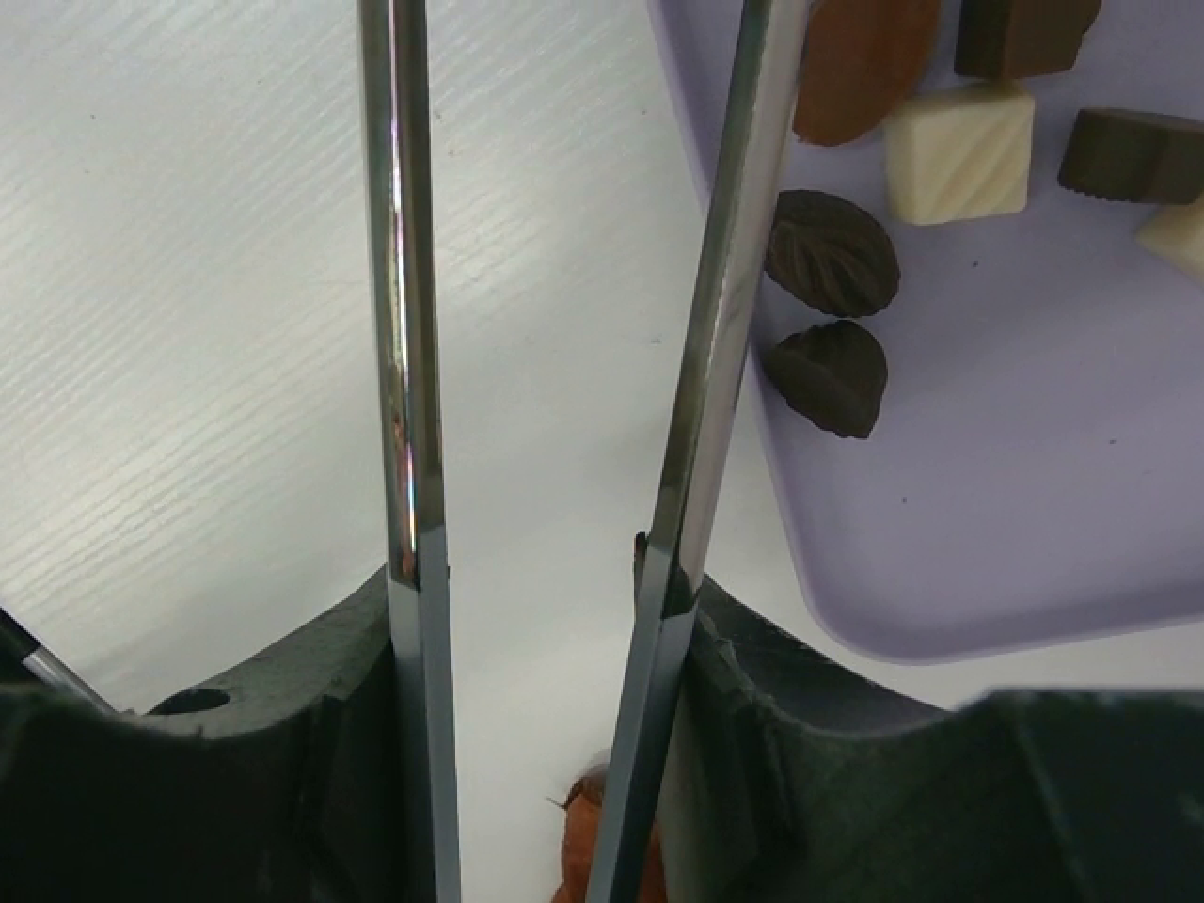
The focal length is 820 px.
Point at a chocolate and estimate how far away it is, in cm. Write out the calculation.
Location: (1142, 158)
Endpoints: (1140, 202), (1151, 114)
Size in the image = sqrt((1151 - 1140)^2 + (202 - 114)^2) = 89 px
Real size ≈ 1.6 cm
Depth = focal length * real size / size in the image = 820 * 1.6 / 89 = 14.7 cm
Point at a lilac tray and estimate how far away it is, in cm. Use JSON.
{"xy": [1093, 488], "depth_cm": 21.4}
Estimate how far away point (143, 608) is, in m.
0.282
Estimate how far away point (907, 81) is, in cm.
16.0
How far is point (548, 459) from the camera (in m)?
0.233
